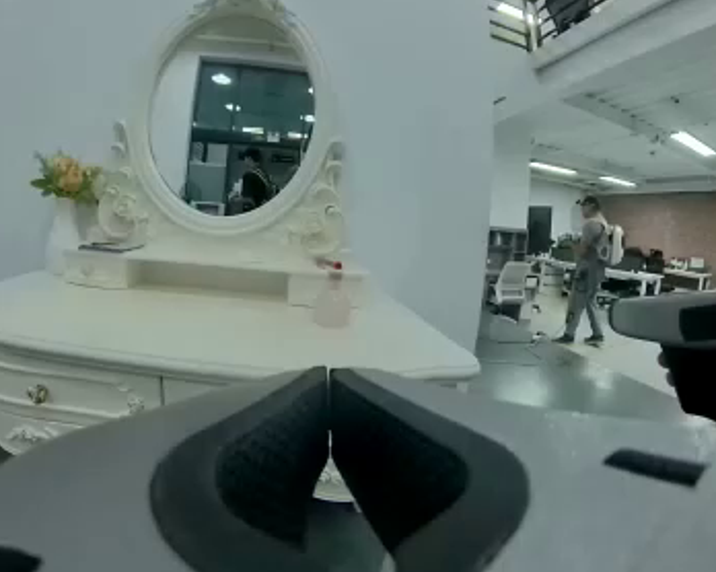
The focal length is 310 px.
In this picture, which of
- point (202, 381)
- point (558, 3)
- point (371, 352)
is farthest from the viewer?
point (558, 3)

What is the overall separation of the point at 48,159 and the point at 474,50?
127.3cm

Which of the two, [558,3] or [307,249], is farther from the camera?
[558,3]

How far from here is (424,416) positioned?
0.268ft

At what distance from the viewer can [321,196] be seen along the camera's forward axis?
0.760 m

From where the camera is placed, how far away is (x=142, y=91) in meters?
0.575

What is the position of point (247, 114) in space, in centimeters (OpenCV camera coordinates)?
(-28.6, -44.6, 69.6)

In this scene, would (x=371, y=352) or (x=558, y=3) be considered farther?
(x=558, y=3)

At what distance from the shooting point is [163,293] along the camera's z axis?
635 mm

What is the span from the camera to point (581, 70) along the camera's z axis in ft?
6.689

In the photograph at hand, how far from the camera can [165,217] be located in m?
0.671

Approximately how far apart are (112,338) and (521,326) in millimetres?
3641

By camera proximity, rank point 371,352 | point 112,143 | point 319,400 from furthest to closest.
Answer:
1. point 112,143
2. point 371,352
3. point 319,400

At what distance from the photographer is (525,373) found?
215.6 cm

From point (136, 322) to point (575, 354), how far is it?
306.2cm

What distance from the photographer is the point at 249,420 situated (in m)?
0.075

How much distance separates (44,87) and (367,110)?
0.966 metres

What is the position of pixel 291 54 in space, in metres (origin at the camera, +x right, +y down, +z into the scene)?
(-0.171, -0.623, 0.677)

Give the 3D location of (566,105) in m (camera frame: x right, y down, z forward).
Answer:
(2.233, -1.737, 2.594)

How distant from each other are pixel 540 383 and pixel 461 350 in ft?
6.203

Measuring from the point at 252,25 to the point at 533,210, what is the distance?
4054 mm

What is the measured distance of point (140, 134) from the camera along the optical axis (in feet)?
1.985

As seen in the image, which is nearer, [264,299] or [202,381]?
[202,381]
